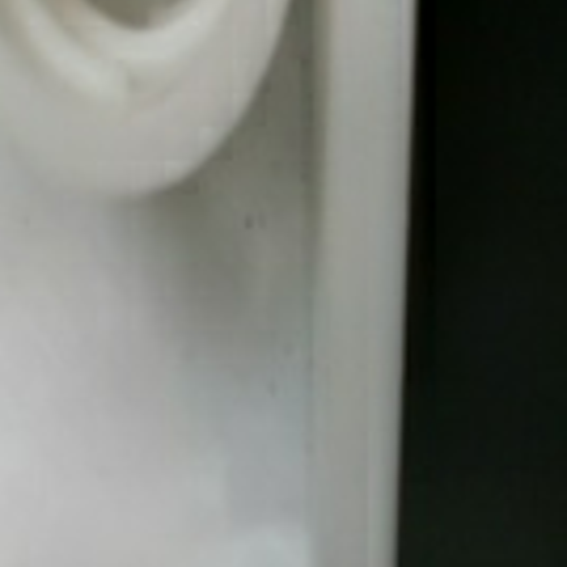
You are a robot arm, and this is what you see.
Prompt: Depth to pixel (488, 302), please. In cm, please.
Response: 10.0 cm.

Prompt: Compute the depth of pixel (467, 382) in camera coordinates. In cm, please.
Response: 10.3 cm.

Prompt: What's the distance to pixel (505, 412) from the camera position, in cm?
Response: 10.4 cm.

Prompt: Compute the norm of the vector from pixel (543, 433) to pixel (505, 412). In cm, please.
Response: 0.7 cm.

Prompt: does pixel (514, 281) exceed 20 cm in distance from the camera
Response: No.

